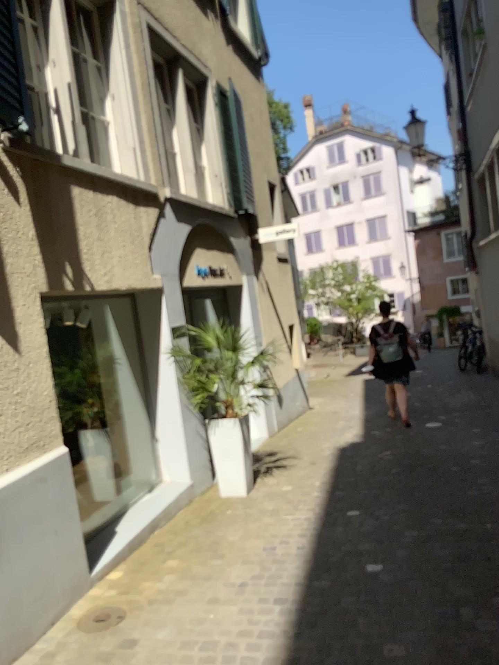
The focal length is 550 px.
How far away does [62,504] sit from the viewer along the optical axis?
126 inches

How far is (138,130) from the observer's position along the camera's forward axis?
4.81 meters

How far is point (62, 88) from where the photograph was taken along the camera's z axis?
4.05m

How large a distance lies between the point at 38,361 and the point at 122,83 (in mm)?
2757

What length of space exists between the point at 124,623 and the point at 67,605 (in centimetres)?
45

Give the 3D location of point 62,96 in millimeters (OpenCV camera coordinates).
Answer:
(-1385, -1727, 4047)

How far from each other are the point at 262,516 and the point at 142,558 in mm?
964

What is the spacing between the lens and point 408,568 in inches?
123

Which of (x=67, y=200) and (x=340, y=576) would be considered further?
(x=67, y=200)

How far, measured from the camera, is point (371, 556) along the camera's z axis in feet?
11.0

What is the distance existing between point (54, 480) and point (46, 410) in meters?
0.40

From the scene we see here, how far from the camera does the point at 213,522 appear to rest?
4.19m

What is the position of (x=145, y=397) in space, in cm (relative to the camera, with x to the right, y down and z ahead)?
(-94, 60, 494)

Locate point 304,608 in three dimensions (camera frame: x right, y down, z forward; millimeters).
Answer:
(274, 1416, 2807)

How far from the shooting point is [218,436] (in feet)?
15.8

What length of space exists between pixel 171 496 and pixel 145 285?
180 cm

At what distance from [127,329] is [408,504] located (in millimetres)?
2748

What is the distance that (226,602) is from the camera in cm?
294

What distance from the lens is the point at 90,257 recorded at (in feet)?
12.5
